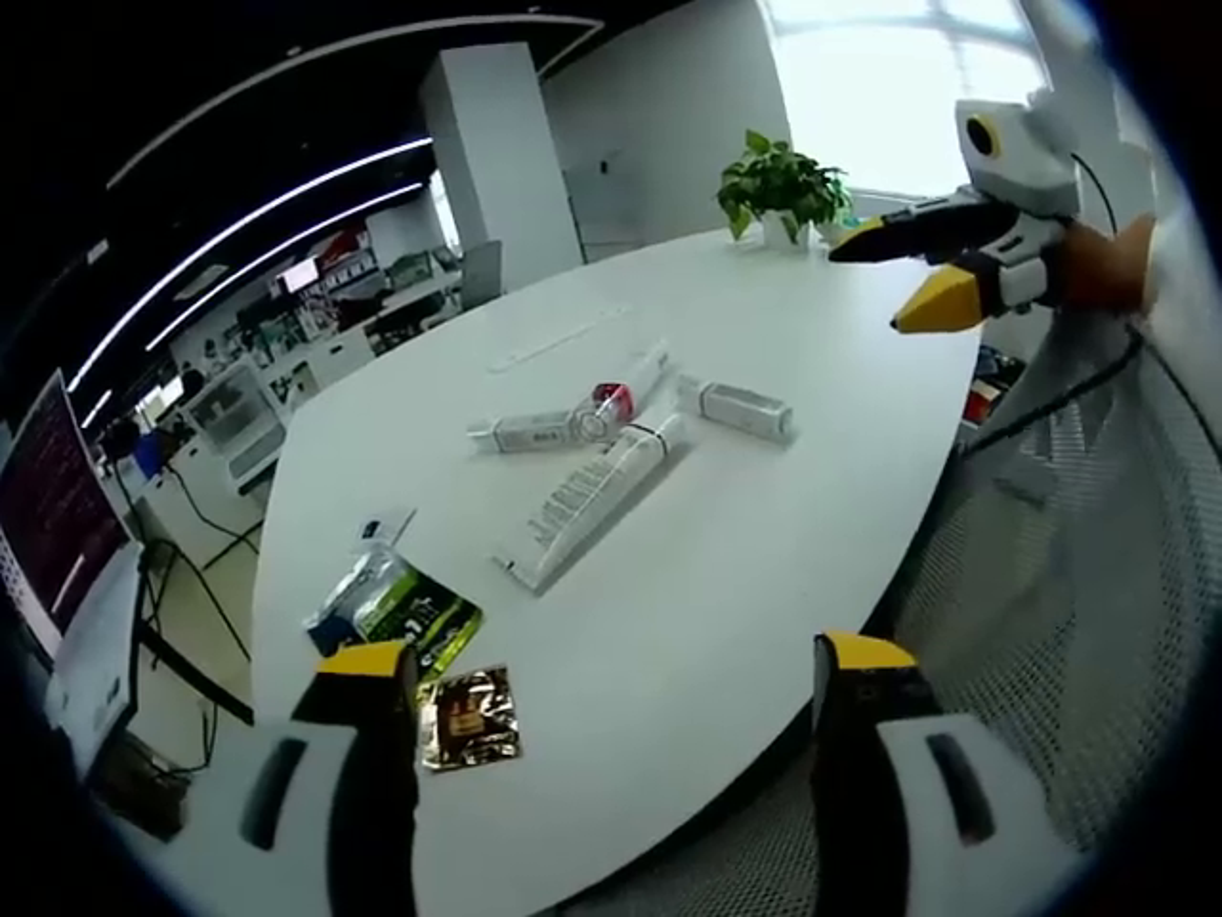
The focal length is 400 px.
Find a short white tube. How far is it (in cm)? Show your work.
Position in the image: (596, 488)
Endpoints: (514, 574), (652, 429)
Apparent size = sqrt((652 - 514)**2 + (574 - 429)**2) = 200 px
Actual size ~ 15.6 cm
Distance = focal length * actual size / apparent size = 400 * 15.6 / 200 = 31.2 cm
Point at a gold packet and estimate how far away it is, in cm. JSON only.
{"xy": [468, 717], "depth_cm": 19.0}
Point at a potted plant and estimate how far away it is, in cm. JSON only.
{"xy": [778, 186], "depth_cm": 80.1}
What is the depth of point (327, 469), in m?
0.49
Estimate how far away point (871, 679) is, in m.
0.07
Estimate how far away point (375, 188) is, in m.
3.64
